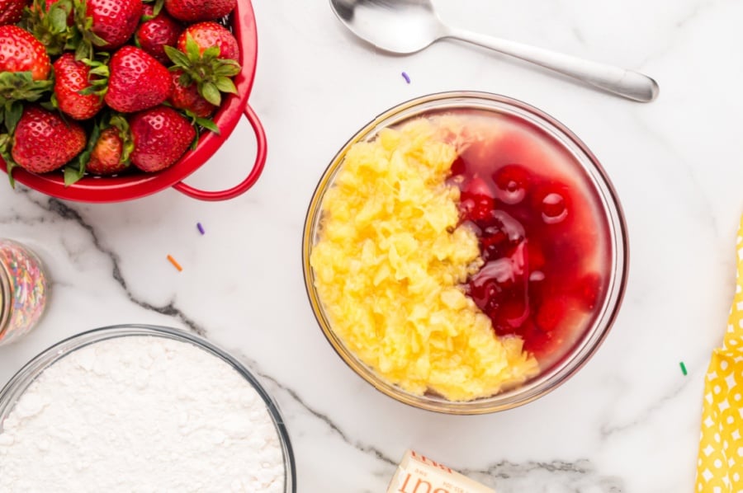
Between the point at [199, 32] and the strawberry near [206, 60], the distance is 1.8 centimetres.
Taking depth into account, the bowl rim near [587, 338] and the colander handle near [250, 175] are 20.9 centimetres apart.
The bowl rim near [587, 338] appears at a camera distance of 62.8 centimetres.
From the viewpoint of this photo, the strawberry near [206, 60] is 58.7 centimetres away.
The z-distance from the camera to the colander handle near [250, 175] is 62.6 centimetres.
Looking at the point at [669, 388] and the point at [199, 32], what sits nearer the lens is the point at [199, 32].
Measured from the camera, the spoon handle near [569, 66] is 66.6 centimetres away.
